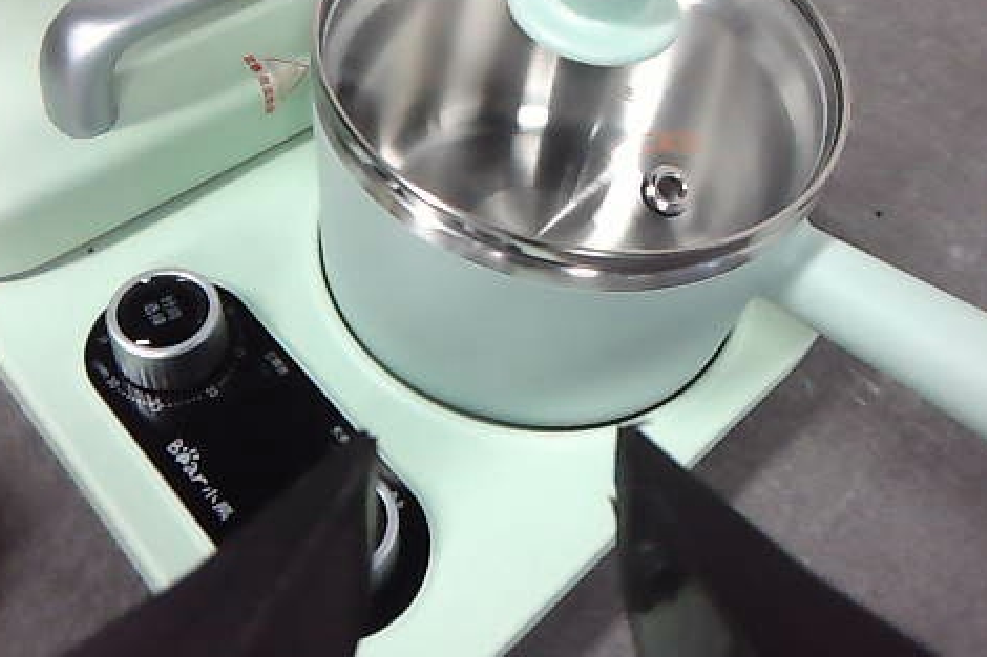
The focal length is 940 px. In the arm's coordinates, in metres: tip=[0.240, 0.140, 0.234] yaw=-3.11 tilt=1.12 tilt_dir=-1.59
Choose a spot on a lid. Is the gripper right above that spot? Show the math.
Lid: at (586, 80)
Going straight down, the gripper lands: below the image
Offset right in the image ≈ 0.031 m
Offset up in the image ≈ 0.151 m
Image right, in the arm's axes = (cos(yaw), sin(yaw)) = (cos(-3.11), sin(-3.11)) = (-1.000, -0.032)
Image up, in the arm's axes = (-sin(yaw), cos(yaw)) = (0.032, -1.000)
Move = offset right * image right + offset up * image up = 0.031 * (-1.000, -0.032) + 0.151 * (0.032, -1.000) = (-0.026, -0.152) m
Goal = tip + move = (0.240, 0.140) + (-0.026, -0.152) = (0.214, -0.012) m
Distance to move = sqrt((-0.026)^2 + (-0.152)^2) = 0.154 m
Lined up (within 0.02 m)? 0.154 >= 0.02, so no
